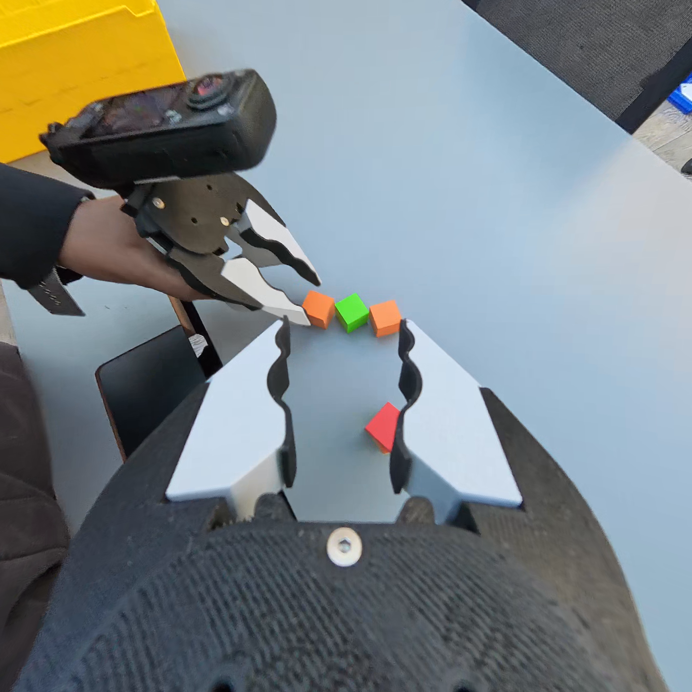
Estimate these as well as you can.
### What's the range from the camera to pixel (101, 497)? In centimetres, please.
approximately 6.1 centimetres

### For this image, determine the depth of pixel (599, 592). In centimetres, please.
approximately 4.8 centimetres

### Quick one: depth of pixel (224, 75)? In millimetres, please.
approximately 127 millimetres

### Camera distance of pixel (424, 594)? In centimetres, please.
approximately 4.4 centimetres

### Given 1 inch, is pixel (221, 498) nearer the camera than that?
no

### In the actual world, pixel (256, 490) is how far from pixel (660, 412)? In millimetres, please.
approximately 374 millimetres

